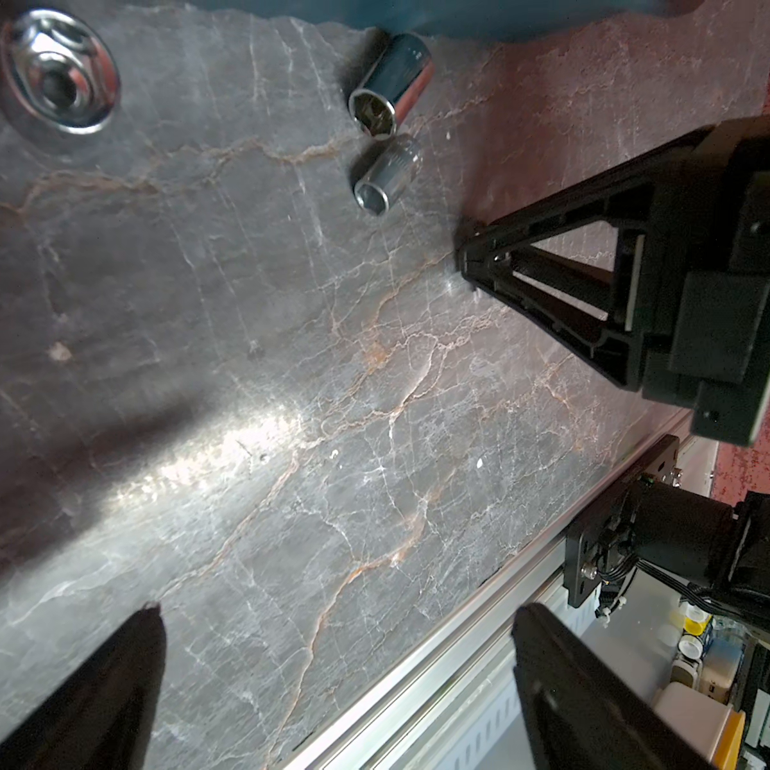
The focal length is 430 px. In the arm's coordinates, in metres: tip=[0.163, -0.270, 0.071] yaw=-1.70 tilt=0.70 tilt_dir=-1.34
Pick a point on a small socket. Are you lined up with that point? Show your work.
Small socket: pixel (384, 176)
Where the gripper would land if it went straight down: (223, 509)
Offset right in the picture ~ 0.058 m
Offset up in the picture ~ 0.099 m
Picture right, in the arm's axes = (cos(yaw), sin(yaw)) = (cos(-1.70), sin(-1.70)) = (-0.129, -0.992)
Picture up, in the arm's axes = (-sin(yaw), cos(yaw)) = (0.992, -0.129)
Move = offset right * picture right + offset up * picture up = 0.058 * (-0.129, -0.992) + 0.099 * (0.992, -0.129) = (0.091, -0.070) m
Target = tip + move = (0.163, -0.270) + (0.091, -0.070) = (0.254, -0.340) m
Length of the move = sqrt(0.091**2 + (-0.070)**2) = 0.115 m
Lined up (within 0.02 m)? 0.115 >= 0.02, so no
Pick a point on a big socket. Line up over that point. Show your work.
Big socket: pixel (59, 71)
Where the gripper would land if it went straight down: (223, 509)
Offset right in the picture ~ -0.034 m
Offset up in the picture ~ 0.106 m
Picture right, in the arm's axes = (cos(yaw), sin(yaw)) = (cos(-1.70), sin(-1.70)) = (-0.129, -0.992)
Picture up, in the arm's axes = (-sin(yaw), cos(yaw)) = (0.992, -0.129)
Move = offset right * picture right + offset up * picture up = -0.034 * (-0.129, -0.992) + 0.106 * (0.992, -0.129) = (0.110, 0.020) m
Target = tip + move = (0.163, -0.270) + (0.110, 0.020) = (0.273, -0.250) m
Length of the move = sqrt(0.110**2 + 0.020**2) = 0.112 m
Already lined up (within 0.02 m)? 0.112 >= 0.02, so no
